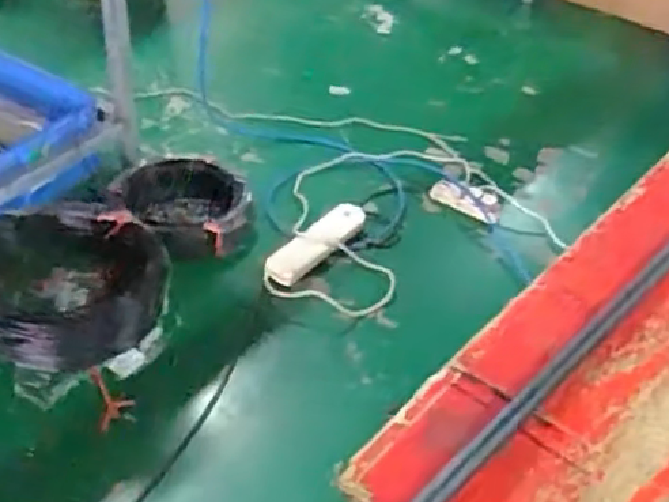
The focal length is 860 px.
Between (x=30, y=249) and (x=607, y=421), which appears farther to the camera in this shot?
(x=30, y=249)

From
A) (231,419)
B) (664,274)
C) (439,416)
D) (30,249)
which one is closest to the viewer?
(439,416)

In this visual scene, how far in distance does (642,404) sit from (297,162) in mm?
1584

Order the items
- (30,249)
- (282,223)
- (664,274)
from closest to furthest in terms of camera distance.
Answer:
(664,274) → (30,249) → (282,223)

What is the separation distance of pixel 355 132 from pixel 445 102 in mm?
284

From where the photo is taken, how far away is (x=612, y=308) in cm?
74.7

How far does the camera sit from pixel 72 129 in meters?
2.048

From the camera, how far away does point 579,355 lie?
709 millimetres

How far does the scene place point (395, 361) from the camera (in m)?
1.695

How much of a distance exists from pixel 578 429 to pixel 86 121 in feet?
5.454

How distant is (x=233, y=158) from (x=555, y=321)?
1.515 m

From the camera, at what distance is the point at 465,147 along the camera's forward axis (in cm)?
223.5

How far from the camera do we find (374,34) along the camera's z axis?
8.803 feet

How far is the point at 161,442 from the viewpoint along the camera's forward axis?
158.1cm

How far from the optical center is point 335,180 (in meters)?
2.129

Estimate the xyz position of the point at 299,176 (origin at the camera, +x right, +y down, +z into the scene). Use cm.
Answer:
(-8.7, -18.7, 214.6)

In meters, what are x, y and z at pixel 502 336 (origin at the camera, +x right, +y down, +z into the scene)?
(0.141, 0.072, 0.726)

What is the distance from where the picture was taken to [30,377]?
63.20 inches

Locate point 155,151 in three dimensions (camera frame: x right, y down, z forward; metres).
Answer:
(-0.457, -0.254, 2.191)

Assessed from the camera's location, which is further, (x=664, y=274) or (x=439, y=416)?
(x=664, y=274)

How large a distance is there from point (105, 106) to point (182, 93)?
38.9 cm

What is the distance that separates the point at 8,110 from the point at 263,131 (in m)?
0.641
